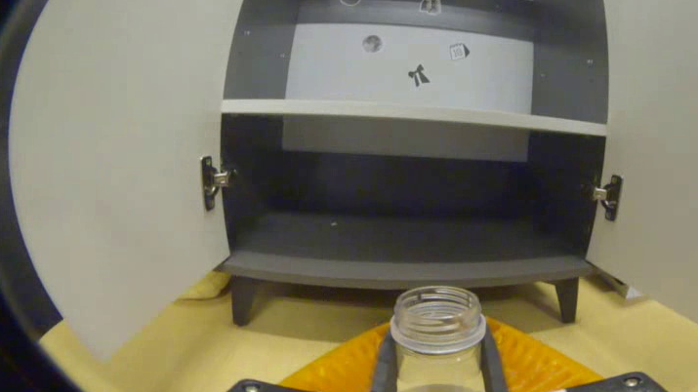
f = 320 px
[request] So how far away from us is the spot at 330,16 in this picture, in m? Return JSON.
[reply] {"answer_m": 0.553}
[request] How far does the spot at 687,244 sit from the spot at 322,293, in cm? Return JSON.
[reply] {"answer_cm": 53.5}
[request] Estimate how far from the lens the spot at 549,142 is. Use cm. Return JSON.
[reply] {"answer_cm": 45.3}
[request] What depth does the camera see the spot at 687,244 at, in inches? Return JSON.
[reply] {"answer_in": 6.1}
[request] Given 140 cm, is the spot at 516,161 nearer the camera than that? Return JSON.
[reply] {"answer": true}
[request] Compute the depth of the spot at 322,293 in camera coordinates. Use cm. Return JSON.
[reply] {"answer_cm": 53.5}
